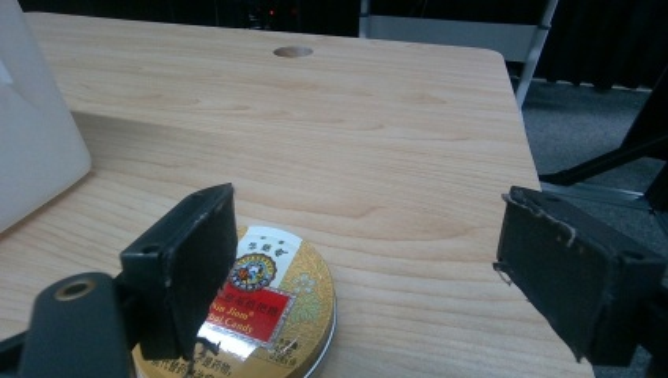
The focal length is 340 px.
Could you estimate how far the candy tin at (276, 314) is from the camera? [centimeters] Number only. 11.4
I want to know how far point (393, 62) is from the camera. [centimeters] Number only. 38.2
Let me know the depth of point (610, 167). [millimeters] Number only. 1098
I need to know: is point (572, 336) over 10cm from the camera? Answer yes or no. no
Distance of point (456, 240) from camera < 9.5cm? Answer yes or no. no
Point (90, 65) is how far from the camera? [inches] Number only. 14.9
